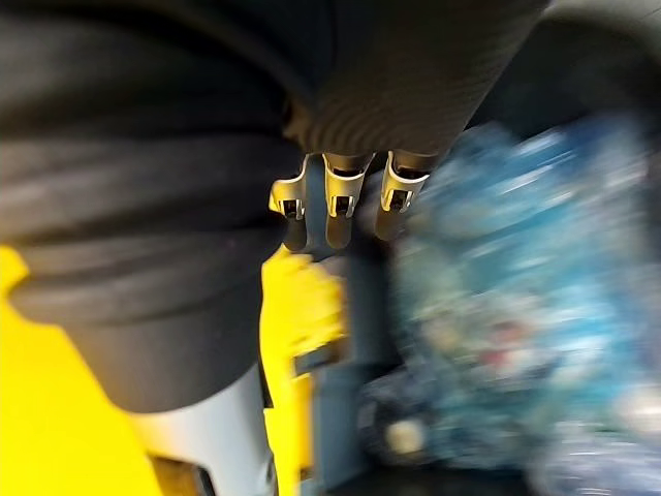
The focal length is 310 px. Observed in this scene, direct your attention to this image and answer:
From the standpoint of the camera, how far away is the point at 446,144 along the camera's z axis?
0.250 feet

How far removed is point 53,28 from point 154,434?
6.4cm

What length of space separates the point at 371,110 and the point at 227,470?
0.078 meters

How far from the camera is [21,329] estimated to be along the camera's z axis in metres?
0.187

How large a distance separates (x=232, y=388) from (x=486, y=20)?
7.6 cm

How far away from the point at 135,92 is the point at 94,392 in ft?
0.772

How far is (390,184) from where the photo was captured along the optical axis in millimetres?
143

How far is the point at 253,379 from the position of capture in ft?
0.221

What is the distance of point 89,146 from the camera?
0.040m

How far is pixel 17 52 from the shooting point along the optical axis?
0.109ft

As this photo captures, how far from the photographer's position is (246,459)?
6.6 centimetres

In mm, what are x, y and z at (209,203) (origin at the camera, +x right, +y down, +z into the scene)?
(-17, -9, 48)

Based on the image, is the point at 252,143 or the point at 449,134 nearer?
the point at 252,143

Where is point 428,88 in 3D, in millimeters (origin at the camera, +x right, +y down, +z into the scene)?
(20, -32, 59)

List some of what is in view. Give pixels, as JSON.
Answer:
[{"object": "yellow lid", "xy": [294, 311]}]

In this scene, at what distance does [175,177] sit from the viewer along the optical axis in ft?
0.144

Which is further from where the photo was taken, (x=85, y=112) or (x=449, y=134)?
(x=449, y=134)
